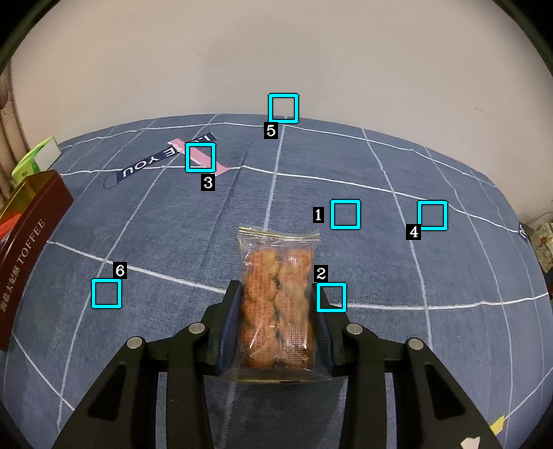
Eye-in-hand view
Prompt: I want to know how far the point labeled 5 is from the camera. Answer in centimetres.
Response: 30.0 centimetres

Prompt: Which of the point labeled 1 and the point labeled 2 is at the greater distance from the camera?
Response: the point labeled 1

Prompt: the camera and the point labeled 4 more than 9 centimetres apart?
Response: yes

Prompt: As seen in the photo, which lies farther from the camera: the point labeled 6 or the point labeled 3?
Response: the point labeled 3

